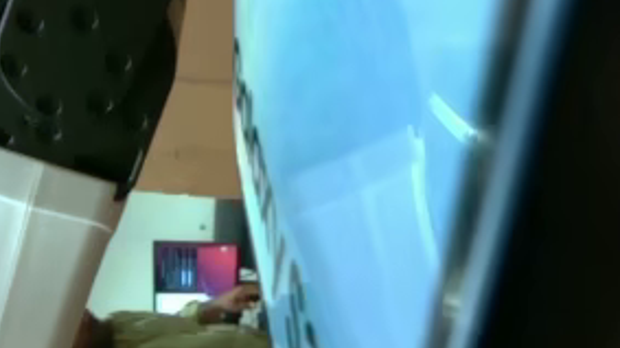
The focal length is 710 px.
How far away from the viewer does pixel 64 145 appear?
0.726 feet

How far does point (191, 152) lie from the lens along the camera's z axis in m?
0.912

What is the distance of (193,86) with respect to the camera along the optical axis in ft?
2.896

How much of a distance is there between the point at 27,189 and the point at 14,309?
4.9 centimetres

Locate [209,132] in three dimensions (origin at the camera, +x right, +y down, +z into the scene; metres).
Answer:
(-0.125, -0.051, 0.903)

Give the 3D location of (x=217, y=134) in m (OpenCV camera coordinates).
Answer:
(-0.115, -0.048, 0.905)

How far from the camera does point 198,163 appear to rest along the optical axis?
36.09 inches

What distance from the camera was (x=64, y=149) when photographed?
222mm

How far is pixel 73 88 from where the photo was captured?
214mm

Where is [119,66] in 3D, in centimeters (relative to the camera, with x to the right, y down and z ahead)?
(-5.6, -3.1, 21.5)

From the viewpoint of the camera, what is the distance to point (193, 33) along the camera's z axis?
0.858 meters

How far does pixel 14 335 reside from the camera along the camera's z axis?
0.826 feet

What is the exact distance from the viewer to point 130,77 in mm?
216
